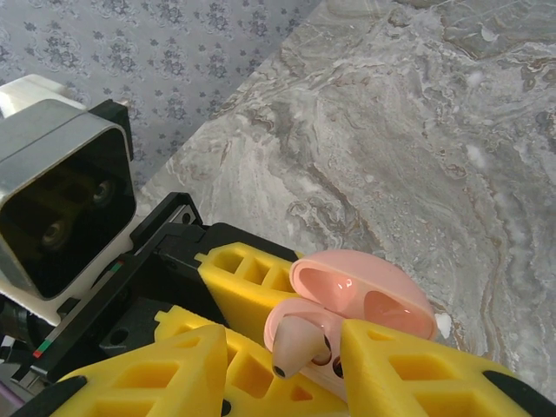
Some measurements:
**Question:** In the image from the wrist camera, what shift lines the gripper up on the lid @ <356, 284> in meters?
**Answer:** 0.021 right / 0.010 up

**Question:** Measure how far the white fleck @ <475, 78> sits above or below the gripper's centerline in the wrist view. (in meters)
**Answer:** 0.036 up

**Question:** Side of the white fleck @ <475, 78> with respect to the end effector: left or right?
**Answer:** right

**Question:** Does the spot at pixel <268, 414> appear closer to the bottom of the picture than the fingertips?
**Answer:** yes

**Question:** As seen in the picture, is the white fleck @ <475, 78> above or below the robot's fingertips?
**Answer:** above

